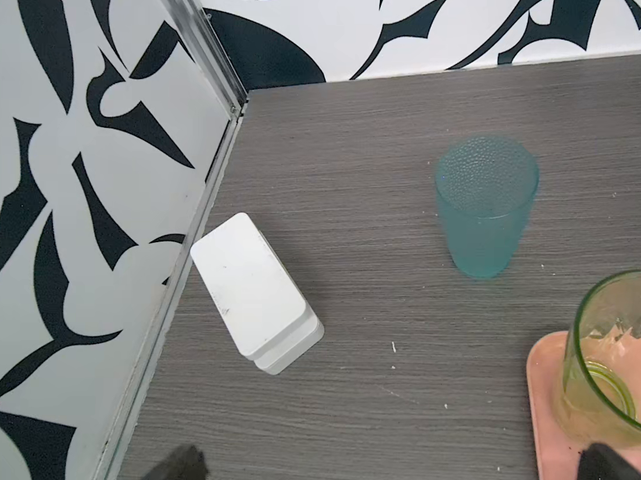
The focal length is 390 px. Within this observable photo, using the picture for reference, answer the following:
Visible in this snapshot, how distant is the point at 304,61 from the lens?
614mm

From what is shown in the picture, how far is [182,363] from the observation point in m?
0.423

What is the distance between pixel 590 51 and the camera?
49.2 centimetres

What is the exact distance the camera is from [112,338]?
0.479 metres

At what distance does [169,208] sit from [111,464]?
28.4 centimetres

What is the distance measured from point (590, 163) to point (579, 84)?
12.6 cm

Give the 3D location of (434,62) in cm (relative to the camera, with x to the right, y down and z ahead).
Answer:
(17.2, -24.7, 56.3)

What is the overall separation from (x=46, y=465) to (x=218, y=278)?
22.6 centimetres

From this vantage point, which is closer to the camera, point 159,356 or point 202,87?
point 159,356

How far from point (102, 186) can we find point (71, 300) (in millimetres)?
117

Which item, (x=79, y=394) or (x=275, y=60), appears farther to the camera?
(x=275, y=60)

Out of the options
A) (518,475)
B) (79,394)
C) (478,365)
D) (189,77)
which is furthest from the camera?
(189,77)

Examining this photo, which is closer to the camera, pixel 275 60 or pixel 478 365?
pixel 478 365

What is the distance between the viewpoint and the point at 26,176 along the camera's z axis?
15.88 inches

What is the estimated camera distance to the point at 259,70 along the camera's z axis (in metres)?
0.645

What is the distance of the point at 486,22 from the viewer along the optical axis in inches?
19.76

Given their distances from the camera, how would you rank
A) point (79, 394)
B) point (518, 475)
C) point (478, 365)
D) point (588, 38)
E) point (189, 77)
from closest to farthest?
point (518, 475) → point (478, 365) → point (79, 394) → point (588, 38) → point (189, 77)

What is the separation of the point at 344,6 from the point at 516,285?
41.6 centimetres

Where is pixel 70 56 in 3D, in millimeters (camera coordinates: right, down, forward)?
(-244, -171, 443)

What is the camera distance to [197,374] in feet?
1.348

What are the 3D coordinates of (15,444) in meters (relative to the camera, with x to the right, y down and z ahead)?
(-0.258, 0.167, 0.389)

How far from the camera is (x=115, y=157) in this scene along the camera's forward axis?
49.0 centimetres

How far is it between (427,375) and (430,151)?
0.840 feet
